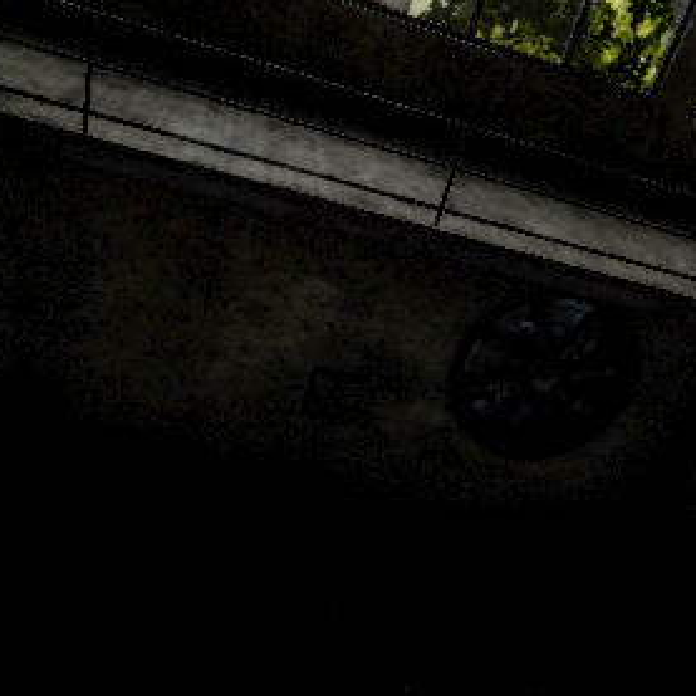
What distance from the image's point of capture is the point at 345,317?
28.3 ft

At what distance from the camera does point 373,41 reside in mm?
7510

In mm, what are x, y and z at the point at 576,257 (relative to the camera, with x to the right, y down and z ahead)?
(1692, -613, 6030)

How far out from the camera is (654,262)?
259 inches

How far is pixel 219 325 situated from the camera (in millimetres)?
8581

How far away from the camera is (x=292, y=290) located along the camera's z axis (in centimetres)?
846

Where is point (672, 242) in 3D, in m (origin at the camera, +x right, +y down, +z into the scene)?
(2.96, -0.90, 7.44)

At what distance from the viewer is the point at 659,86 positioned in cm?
789

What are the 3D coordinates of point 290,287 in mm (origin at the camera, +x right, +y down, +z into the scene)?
(-572, -536, 8453)

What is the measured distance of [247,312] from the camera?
8.54 metres

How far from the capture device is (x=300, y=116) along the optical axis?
746cm

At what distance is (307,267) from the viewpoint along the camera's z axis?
8366 millimetres
